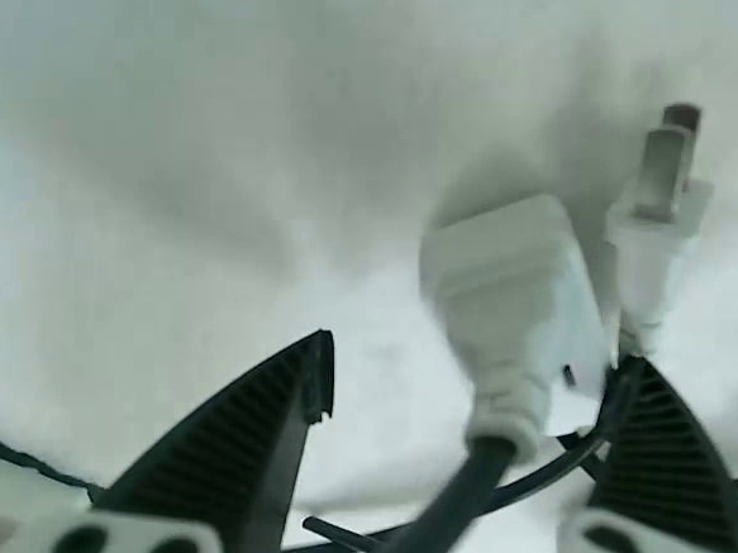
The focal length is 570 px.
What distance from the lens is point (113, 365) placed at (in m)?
0.15

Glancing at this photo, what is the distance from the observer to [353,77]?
10.6 centimetres

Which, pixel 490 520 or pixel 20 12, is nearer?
pixel 20 12

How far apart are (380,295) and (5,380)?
109 mm

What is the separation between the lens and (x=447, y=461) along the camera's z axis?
154 mm

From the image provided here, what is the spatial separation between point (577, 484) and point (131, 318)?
0.12 meters

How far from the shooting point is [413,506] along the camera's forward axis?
0.17 m

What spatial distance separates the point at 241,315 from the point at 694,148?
0.10m

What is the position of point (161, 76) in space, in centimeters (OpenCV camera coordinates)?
(-4.0, -3.8, 11.0)

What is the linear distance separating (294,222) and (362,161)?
0.81 inches

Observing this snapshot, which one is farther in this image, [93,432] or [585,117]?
[93,432]

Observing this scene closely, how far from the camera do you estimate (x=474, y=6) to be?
0.10 metres

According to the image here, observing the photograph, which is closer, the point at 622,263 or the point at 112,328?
the point at 622,263

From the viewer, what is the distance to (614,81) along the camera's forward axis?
101 millimetres

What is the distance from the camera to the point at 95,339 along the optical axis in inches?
5.74

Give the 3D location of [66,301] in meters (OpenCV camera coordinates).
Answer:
(-0.074, 0.006, 0.141)

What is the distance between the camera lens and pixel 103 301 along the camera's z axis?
0.14 meters

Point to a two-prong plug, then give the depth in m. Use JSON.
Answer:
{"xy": [655, 224], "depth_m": 0.109}
